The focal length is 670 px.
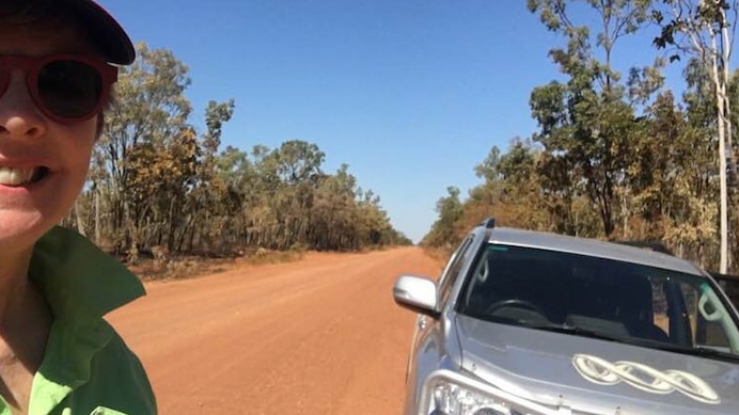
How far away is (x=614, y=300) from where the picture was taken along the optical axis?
4.26m

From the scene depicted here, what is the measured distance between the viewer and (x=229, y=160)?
50.4 metres

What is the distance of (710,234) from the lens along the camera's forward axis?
1887 centimetres

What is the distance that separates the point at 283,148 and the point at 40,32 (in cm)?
7445

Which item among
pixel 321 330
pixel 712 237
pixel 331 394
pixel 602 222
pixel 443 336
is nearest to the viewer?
pixel 443 336

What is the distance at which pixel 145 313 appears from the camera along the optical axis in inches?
478

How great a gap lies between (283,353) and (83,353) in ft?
26.1

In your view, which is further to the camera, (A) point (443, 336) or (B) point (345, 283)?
(B) point (345, 283)

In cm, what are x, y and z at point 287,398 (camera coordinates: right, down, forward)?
(-86, 201, 693)

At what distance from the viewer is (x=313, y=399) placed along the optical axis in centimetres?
701

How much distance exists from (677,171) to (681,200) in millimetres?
880

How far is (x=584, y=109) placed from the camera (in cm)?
2237

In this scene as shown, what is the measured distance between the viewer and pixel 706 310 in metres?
4.40

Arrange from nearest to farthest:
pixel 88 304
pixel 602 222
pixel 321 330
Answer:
pixel 88 304 → pixel 321 330 → pixel 602 222

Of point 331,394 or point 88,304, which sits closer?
point 88,304

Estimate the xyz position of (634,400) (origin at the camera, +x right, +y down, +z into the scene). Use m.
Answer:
(1.03, 0.75, 2.64)

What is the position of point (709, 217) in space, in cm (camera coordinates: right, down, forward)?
(955, 28, 1931)

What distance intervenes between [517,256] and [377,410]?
10.0 feet

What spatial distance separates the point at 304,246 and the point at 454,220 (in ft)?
54.0

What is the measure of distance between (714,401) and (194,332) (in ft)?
28.1

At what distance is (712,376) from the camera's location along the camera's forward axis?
323 cm

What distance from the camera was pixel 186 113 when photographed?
28.3 meters

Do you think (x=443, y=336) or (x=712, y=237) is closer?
(x=443, y=336)
